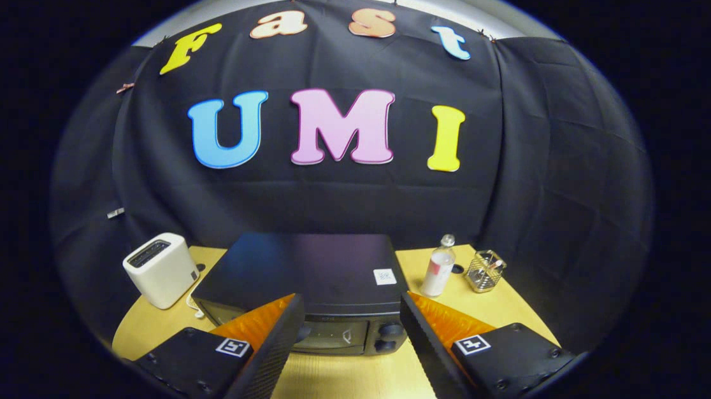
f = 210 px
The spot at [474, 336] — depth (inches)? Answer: Its depth is about 2.4 in.
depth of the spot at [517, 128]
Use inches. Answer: It's about 29.7 in away.
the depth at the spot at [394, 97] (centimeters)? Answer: I'd say 68.2 cm.
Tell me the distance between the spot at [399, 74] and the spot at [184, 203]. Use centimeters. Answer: I get 105.1 cm.
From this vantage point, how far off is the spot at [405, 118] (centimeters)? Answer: Estimated at 71.7 cm.
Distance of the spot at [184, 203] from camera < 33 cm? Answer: No
